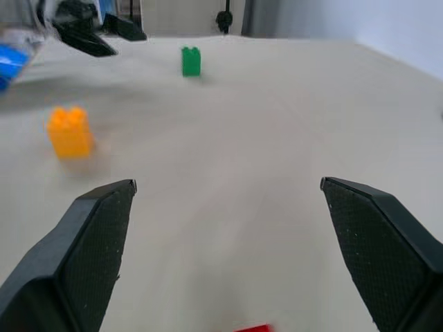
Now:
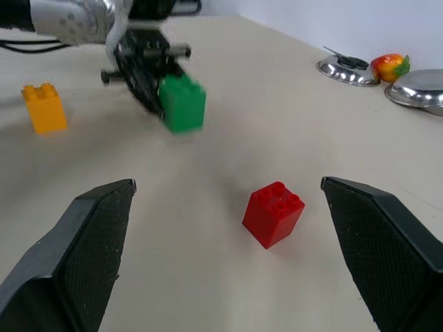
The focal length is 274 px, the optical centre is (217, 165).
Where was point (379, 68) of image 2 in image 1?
out of view
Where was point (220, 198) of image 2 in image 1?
[218, 293]
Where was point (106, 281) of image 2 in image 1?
on the gripper
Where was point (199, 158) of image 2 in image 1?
[219, 223]
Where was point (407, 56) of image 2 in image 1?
out of view
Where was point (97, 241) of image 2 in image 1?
on the gripper
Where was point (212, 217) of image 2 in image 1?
[194, 322]
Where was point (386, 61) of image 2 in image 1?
out of view
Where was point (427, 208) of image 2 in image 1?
out of view
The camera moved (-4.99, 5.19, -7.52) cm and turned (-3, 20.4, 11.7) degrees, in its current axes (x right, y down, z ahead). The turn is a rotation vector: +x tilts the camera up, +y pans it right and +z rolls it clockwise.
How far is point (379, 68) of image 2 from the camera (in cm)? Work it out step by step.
In image 1: out of view, so can't triangulate
Depth ≈ 57.8 cm
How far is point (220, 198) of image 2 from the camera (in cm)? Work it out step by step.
In image 1: (218, 293)
Lens distortion: small
Corrected for the turn = (218, 293) rotated by (3, -20.4, -11.7) degrees = (144, 289)
Disparity in y = 289 − 198 = 91 px
Pixels from centre = 289 − 165 = 124 px
Depth = (focal length × move down − pixels from centre × move ahead) ÷ disparity = (274 × 5.19 − 124 × (-7.52)) ÷ 91 = (1422.06 − (-932.48)) ÷ 91 = 2354.54 ÷ 91 = 25.9 cm
